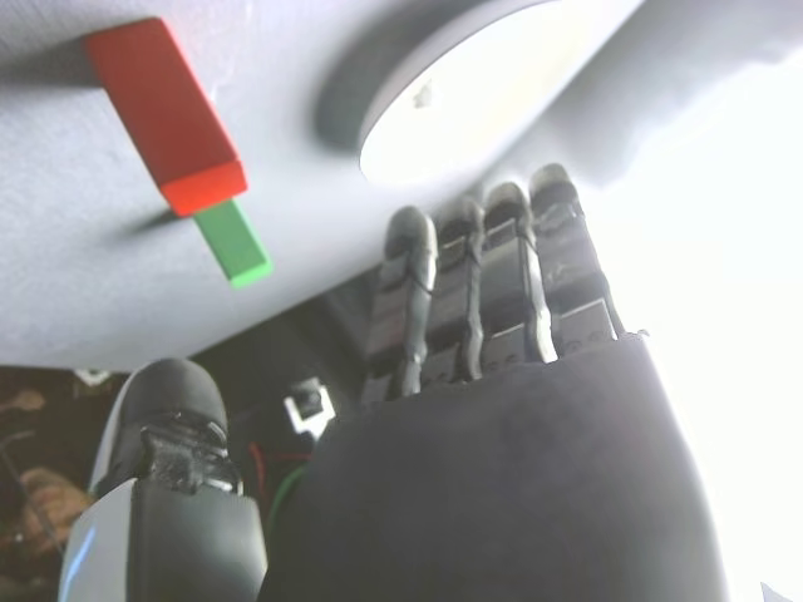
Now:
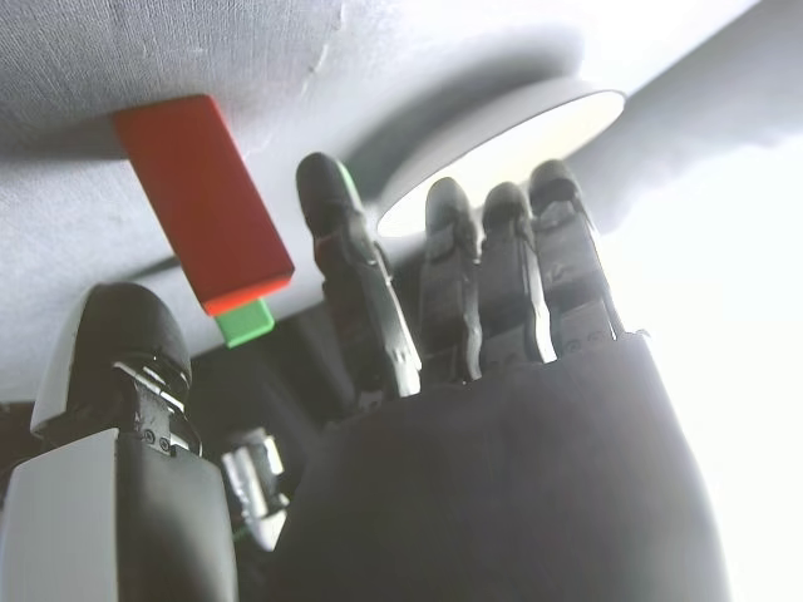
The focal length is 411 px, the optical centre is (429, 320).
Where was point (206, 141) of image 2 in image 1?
[159, 54]
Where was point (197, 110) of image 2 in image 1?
[153, 34]
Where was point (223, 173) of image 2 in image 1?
[174, 79]
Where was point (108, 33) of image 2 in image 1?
out of view
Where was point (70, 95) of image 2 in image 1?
[43, 18]
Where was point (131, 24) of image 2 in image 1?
out of view
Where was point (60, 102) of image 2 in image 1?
[36, 25]
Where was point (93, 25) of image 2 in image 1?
out of view
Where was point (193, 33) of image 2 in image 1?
out of view
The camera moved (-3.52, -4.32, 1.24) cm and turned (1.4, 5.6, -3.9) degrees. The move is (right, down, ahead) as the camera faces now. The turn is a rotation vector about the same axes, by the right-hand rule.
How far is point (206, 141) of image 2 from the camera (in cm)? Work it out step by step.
Match in image 1: (159, 54)
Lens distortion: small
Corrected for the turn = (159, 54) rotated by (-1.4, -5.6, 3.9) degrees = (123, 30)
Parallax in y = 30 - 141 = -111 px
Pixels from centre = 30 - 320 = -290 px
Depth = (focal length · move down - pixels from centre · move ahead) / parallax = (411 · (-4.32) - (-290) · 1.24) / (-111) = (-1775.52 - (-359.6)) / (-111) = -1415.92 / (-111) = 12.8 cm
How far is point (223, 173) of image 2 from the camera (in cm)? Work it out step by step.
Match in image 1: (174, 79)
Lens distortion: small
Corrected for the turn = (174, 79) rotated by (-1.4, -5.6, 3.9) degrees = (137, 58)
Parallax in y = 58 - 173 = -115 px
Pixels from centre = 58 - 320 = -262 px
Depth = (focal length · move down - pixels from centre · move ahead) / parallax = (411 · (-4.32) - (-262) · 1.24) / (-115) = (-1775.52 - (-324.88)) / (-115) = -1450.64 / (-115) = 12.6 cm
